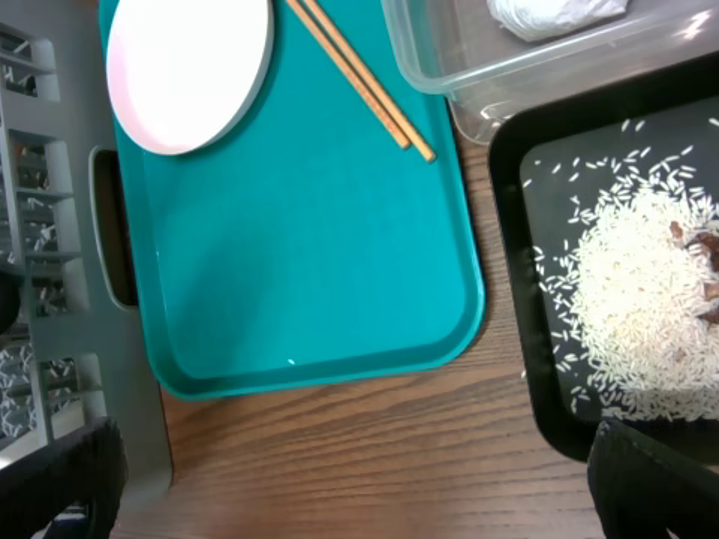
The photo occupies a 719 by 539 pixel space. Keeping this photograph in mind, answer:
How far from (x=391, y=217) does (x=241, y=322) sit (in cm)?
15.6

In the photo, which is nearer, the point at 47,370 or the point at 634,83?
the point at 634,83

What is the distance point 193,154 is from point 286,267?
13.8 centimetres

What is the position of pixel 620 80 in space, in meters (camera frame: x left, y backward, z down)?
(-0.128, -0.236, -0.093)

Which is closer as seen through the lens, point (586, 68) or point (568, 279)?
point (586, 68)

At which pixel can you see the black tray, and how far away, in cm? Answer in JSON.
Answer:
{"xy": [538, 391], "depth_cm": 28.4}

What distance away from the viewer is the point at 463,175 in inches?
12.29

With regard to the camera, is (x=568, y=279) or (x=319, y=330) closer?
(x=568, y=279)

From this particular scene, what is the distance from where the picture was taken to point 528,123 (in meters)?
0.264

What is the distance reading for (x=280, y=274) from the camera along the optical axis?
0.381 m

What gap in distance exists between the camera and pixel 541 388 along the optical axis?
0.285 m

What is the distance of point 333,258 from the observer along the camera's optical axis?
0.359 m

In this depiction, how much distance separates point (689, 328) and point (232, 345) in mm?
318

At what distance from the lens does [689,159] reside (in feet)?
0.836

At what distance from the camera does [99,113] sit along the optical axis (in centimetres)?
45.3

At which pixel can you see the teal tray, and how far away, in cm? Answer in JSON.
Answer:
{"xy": [315, 256], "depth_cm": 36.6}

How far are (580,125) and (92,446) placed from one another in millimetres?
276

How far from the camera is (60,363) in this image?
0.385 metres

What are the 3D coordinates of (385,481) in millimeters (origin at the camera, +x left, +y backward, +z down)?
(-19, -345, 151)
